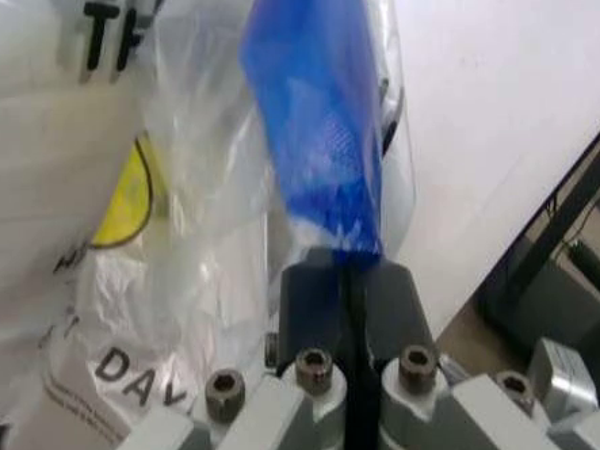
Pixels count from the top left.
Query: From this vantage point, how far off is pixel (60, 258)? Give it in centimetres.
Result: 30.2 cm
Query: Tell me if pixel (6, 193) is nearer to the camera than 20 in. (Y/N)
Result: Y
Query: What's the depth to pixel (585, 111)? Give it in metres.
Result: 0.525 m
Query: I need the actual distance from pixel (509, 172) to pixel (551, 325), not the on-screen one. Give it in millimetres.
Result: 751 mm
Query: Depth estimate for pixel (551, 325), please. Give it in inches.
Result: 44.5 in
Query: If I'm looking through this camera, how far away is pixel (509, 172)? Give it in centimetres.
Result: 54.3 cm
